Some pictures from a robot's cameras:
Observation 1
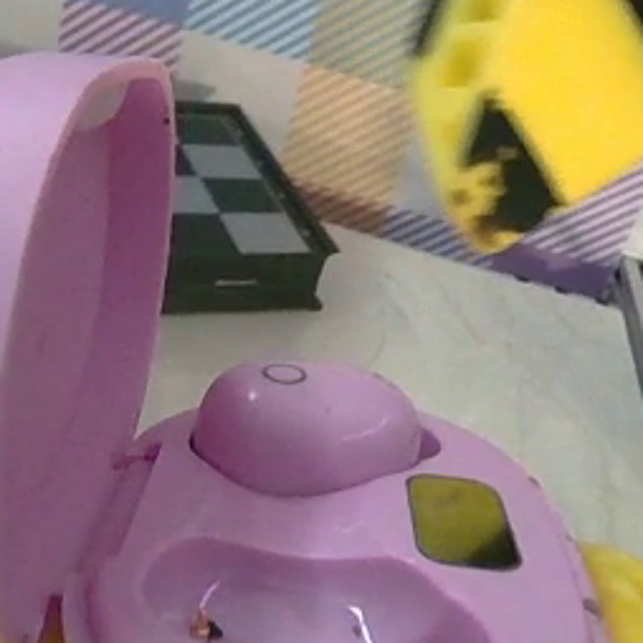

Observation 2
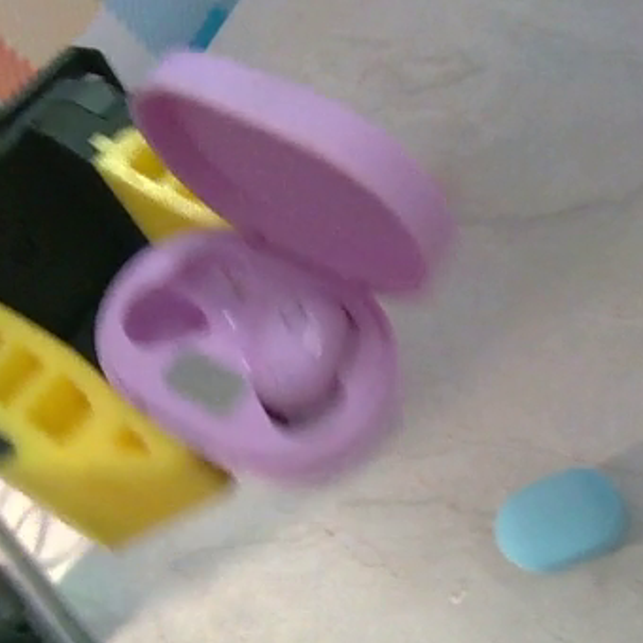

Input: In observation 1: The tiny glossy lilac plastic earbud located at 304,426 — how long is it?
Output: About 2.1 cm.
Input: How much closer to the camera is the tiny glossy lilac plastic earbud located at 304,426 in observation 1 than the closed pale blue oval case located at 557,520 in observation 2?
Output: 25.5 cm.
